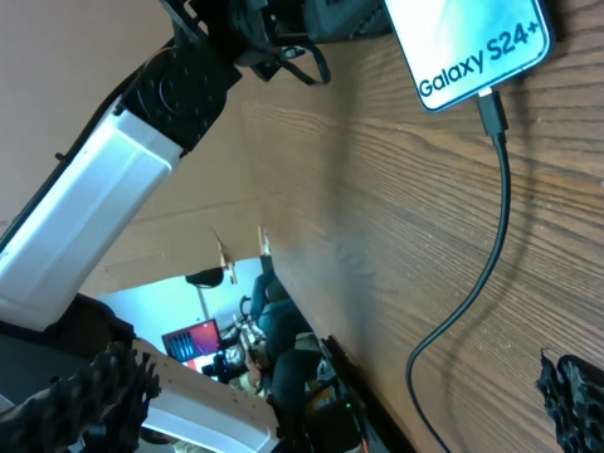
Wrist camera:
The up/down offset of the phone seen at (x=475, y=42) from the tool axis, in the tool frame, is 7.0 cm up.
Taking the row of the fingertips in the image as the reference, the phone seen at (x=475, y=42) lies above it.
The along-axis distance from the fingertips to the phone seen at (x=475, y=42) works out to 13.3 cm.
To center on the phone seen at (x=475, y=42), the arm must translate right.
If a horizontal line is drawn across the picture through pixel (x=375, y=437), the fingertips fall above it.
